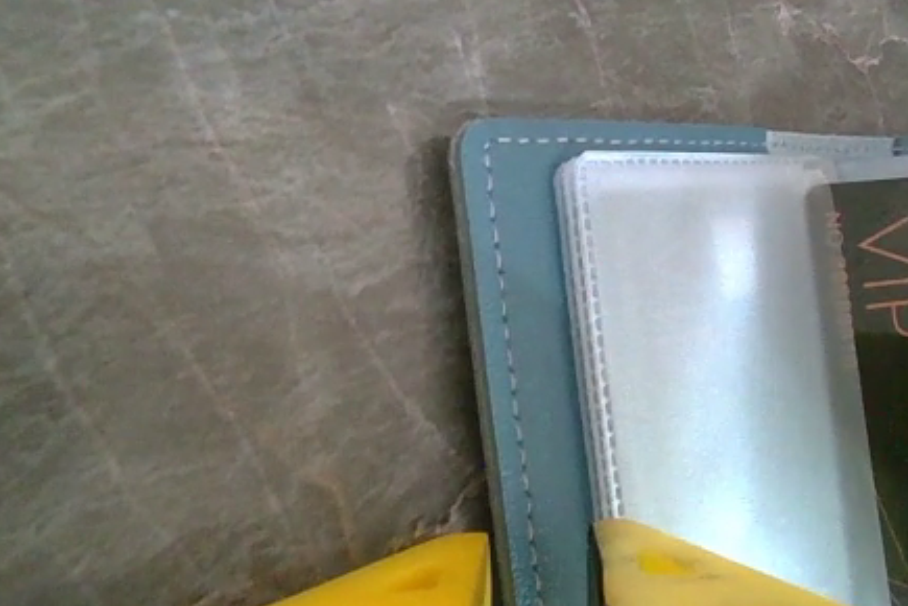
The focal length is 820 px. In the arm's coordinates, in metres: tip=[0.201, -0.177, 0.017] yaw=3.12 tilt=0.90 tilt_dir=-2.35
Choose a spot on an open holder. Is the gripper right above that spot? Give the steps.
Open holder: pixel (512, 366)
Where the gripper would land: (532, 562)
Gap right in the picture ≈ -0.003 m
Gap up in the picture ≈ 0.023 m
Picture right, in the arm's axes = (cos(yaw), sin(yaw)) = (cos(3.12), sin(3.12)) = (-1.000, 0.022)
Picture up, in the arm's axes = (-sin(yaw), cos(yaw)) = (-0.022, -1.000)
Move = gap right * picture right + gap up * picture up = -0.003 * (-1.000, 0.022) + 0.023 * (-0.022, -1.000) = (0.002, -0.023) m
Target = tip + move = (0.201, -0.177) + (0.002, -0.023) = (0.203, -0.200) m
Length of the move = sqrt(0.002^2 + (-0.023)^2) = 0.023 m
Lined up (within 0.02 m)? 0.023 >= 0.02, so no
